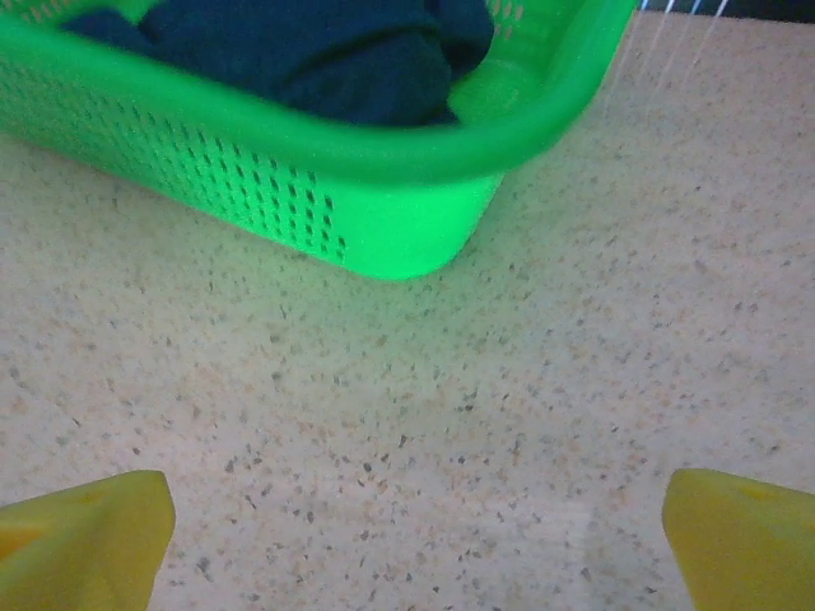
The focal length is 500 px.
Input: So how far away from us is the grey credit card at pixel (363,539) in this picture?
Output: I can't see the grey credit card here.
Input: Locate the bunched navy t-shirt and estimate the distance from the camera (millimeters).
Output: (320,43), 207 millimeters
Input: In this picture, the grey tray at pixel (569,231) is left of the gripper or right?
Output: I can't tell, because I don't see any grey tray.
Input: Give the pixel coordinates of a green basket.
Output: (383,217)
